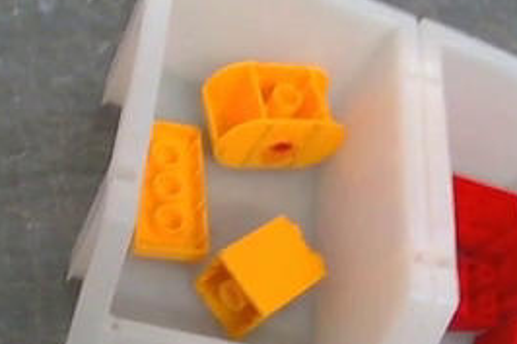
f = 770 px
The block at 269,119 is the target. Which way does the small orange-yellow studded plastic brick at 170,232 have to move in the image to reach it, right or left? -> right
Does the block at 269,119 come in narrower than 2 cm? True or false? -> false
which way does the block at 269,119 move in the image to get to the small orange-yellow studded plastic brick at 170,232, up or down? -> down
